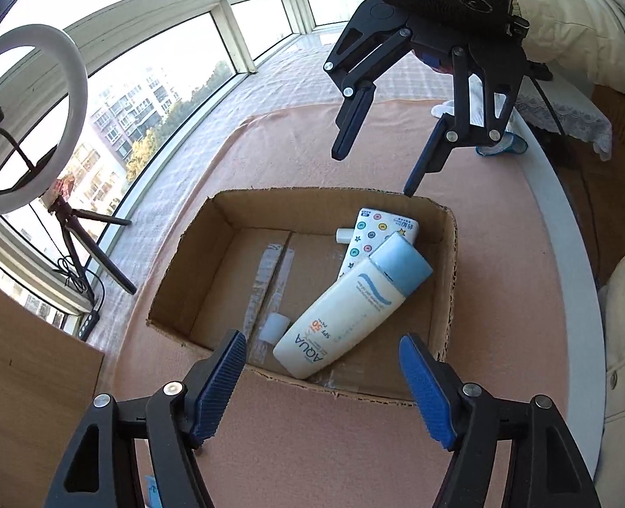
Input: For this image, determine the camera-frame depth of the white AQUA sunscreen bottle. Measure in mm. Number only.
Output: 193
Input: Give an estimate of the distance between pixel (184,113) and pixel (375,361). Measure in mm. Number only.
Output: 769
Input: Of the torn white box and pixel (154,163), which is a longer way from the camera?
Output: Not visible.
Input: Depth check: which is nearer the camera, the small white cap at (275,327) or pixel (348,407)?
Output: pixel (348,407)
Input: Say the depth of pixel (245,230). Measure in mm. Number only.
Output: 332
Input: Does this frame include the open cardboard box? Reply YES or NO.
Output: YES.
